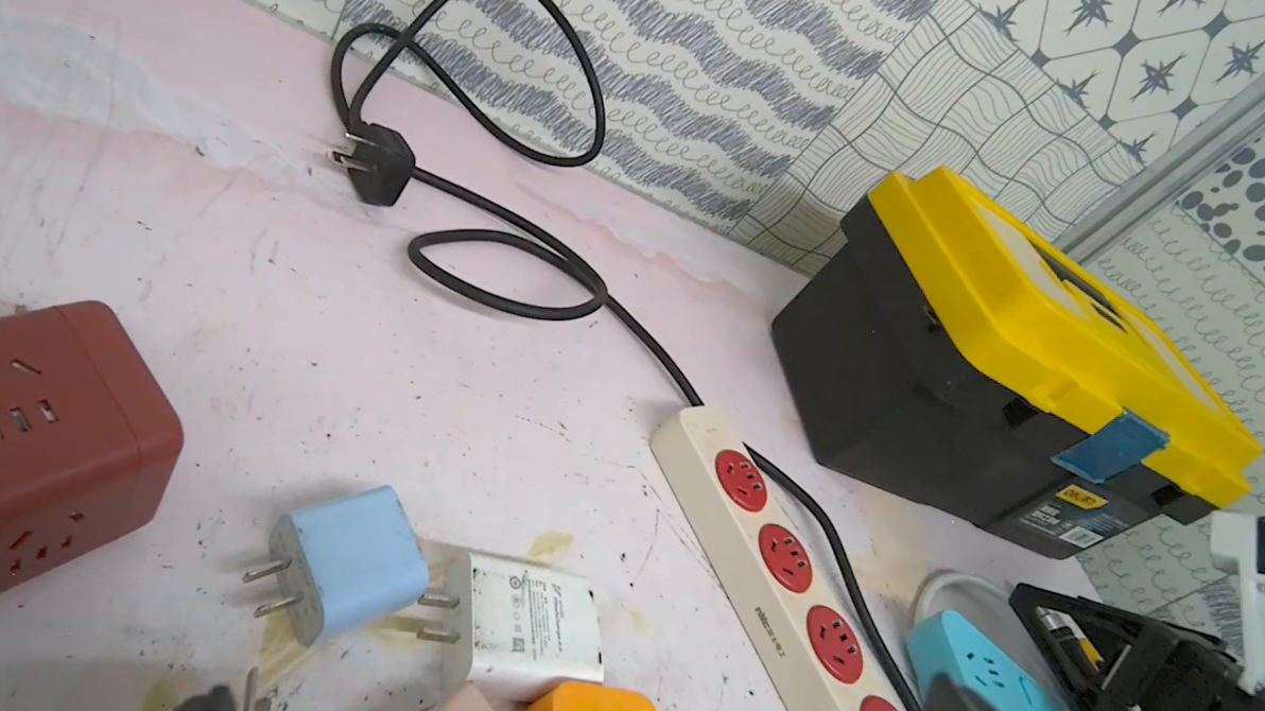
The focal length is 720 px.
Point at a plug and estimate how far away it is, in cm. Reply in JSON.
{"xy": [378, 158], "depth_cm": 40.0}
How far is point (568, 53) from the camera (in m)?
0.574
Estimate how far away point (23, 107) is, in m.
0.321
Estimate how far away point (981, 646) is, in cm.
42.8
